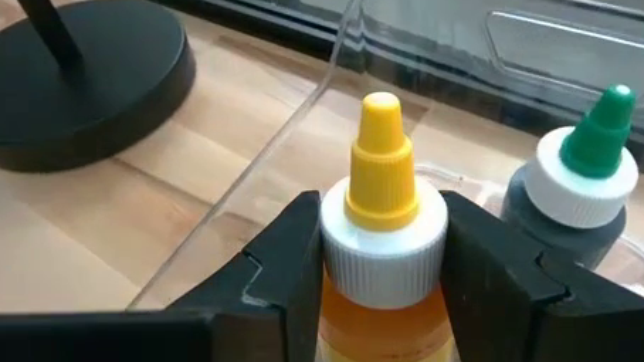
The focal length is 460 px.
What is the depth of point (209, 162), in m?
0.27
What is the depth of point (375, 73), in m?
0.31
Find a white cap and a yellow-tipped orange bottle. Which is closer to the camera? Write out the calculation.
White cap: pixel (578, 199), depth ≈ 12.6 cm
Yellow-tipped orange bottle: pixel (385, 341), depth ≈ 9.4 cm
Comparison: 9.4 < 12.6
Answer: yellow-tipped orange bottle
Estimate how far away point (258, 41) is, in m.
0.35
